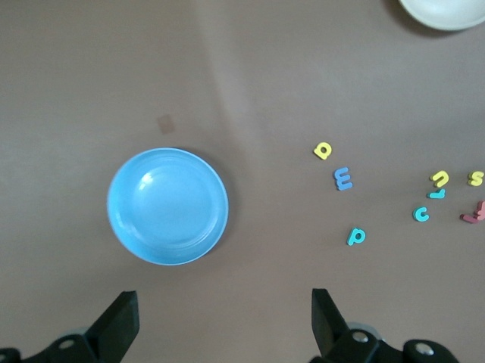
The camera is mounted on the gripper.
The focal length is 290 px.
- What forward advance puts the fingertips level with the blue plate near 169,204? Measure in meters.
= 0.339
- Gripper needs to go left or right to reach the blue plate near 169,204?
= left
